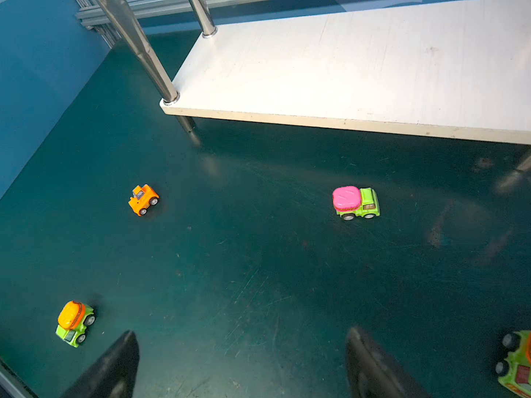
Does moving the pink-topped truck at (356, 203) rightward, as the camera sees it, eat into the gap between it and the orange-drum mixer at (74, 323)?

no

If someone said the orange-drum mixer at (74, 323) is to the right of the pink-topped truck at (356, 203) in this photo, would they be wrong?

yes

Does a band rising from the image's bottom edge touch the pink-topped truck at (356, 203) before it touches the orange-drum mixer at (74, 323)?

no

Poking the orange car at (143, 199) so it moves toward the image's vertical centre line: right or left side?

left

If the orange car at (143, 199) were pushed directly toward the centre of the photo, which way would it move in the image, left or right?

right

